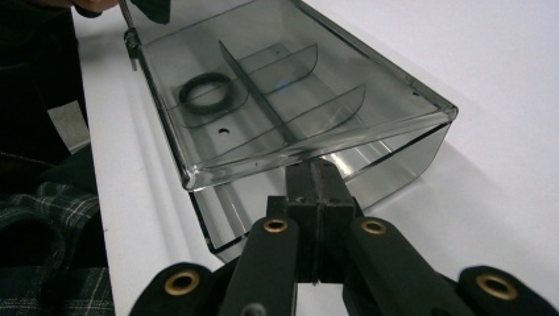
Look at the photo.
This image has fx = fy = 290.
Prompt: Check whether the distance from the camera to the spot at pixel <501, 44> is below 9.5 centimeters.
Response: Nope

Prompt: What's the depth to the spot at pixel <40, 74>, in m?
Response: 0.309

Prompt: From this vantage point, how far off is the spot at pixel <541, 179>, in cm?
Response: 15.5

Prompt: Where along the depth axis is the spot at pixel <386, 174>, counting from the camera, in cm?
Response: 14.0

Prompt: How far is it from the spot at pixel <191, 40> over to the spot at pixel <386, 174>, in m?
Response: 0.181

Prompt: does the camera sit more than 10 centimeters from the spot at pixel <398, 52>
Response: Yep

